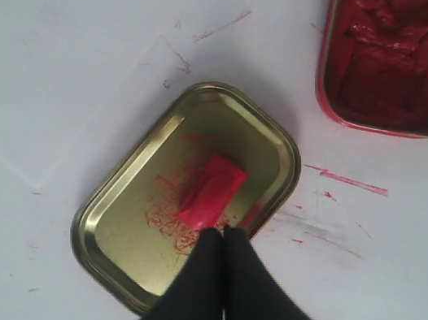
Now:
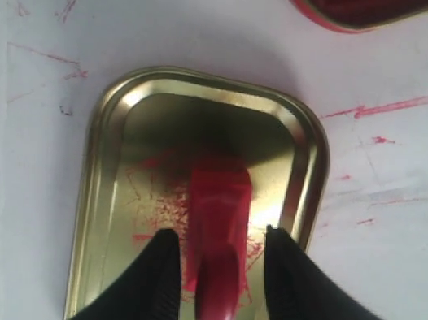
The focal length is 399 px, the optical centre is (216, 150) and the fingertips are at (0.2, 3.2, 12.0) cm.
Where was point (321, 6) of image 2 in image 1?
[332, 102]
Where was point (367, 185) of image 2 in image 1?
[309, 218]
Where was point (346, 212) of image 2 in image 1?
[288, 229]
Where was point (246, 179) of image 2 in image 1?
[242, 173]
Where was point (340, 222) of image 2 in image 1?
[282, 233]
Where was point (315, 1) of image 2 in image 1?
[330, 98]
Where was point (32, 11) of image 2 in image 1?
[183, 29]
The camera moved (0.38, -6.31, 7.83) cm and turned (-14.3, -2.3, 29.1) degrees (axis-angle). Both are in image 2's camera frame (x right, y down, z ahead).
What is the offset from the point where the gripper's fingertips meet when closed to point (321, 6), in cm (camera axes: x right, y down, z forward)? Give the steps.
Match in image 1: (332, 102)
Lens distortion: small
Without the rotation = (332, 102) rotated by (14.3, 2.3, -29.1) degrees = (291, -63)
Shift in y = -63 - 6 = -69 px
Pixels from centre = -63 - 150 = -213 px
Depth = (focal length × move down - pixels from centre × move ahead) / shift = (399 × (-6.31) - (-213) × 7.83) / (-69) = (-2517.69 - (-1667.79)) / (-69) = -849.9 / (-69) = 12.3 cm
Right of the camera = (x - centre x) × depth / focal length = (321 - 216) × 12.3 / 399 = 3.2 cm
Down from the camera = (y - centre y) × depth / focal length = (6 - 150) × 12.3 / 399 = -4.4 cm
From the fingertips = (right, down, depth) - fingertips = (3.2, -4.4, 12.3) - (0.2, 3.2, 12.0) = (3.0, -7.6, 0.3) cm
Is that point where the fingertips would close? no
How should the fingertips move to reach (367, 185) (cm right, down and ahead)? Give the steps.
Match in image 1: (309, 218)
Lens distortion: small
Without the rotation = (309, 218) rotated by (14.3, 2.3, -29.1) degrees = (323, 63)
Shift in y = 63 - 185 = -122 px
Pixels from centre = 63 - 150 = -87 px
Depth = (focal length × move down - pixels from centre × move ahead) / shift = (399 × (-6.31) - (-87) × 7.83) / (-122) = (-2517.69 - (-681.21)) / (-122) = -1836.48 / (-122) = 15.1 cm
Right of the camera = (x - centre x) × depth / focal length = (367 - 216) × 15.1 / 399 = 5.7 cm
Down from the camera = (y - centre y) × depth / focal length = (185 - 150) × 15.1 / 399 = 1.3 cm
From the fingertips = (right, down, depth) - fingertips = (5.7, 1.3, 15.1) - (0.2, 3.2, 12.0) = (5.5, -1.9, 3.1) cm
Is that point where the fingertips would close? no
